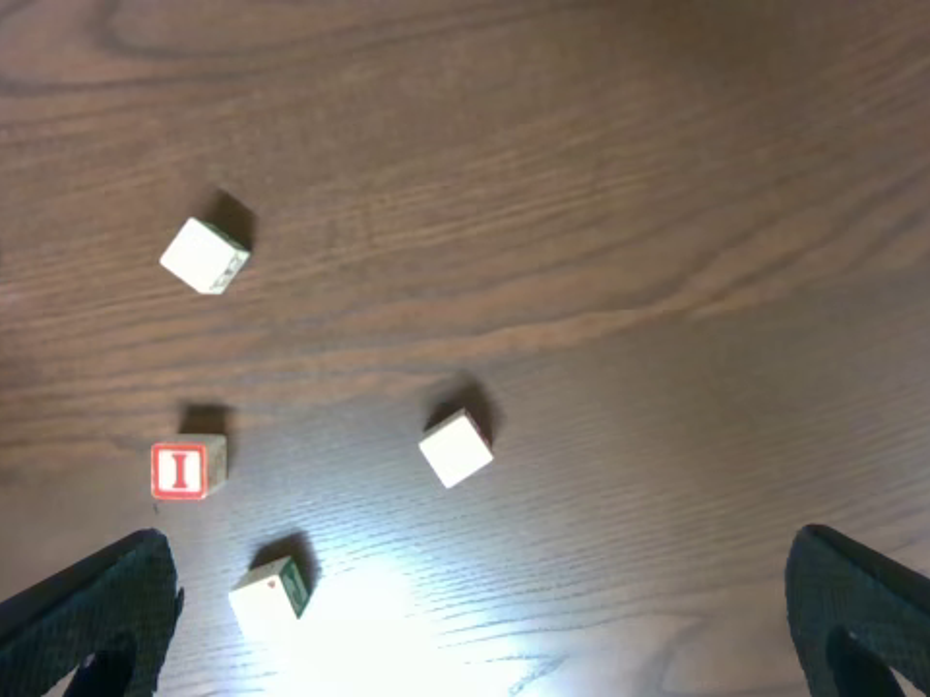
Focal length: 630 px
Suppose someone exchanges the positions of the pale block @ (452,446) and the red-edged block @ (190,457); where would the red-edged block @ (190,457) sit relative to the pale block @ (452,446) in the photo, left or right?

right

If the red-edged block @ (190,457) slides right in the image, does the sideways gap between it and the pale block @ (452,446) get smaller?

yes

